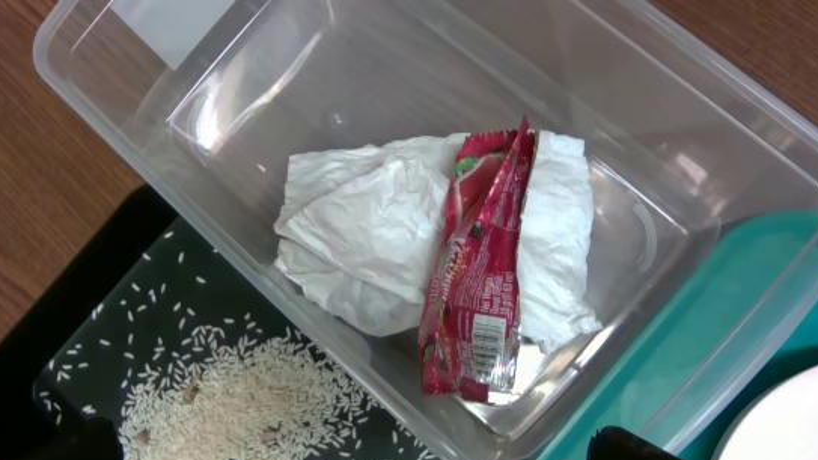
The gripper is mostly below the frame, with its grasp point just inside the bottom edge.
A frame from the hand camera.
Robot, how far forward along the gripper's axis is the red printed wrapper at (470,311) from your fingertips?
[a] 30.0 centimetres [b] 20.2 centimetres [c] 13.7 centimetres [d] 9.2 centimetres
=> c
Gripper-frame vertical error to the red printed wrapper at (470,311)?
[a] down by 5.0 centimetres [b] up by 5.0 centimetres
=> a
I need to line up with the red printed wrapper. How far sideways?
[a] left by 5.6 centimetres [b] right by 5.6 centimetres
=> b
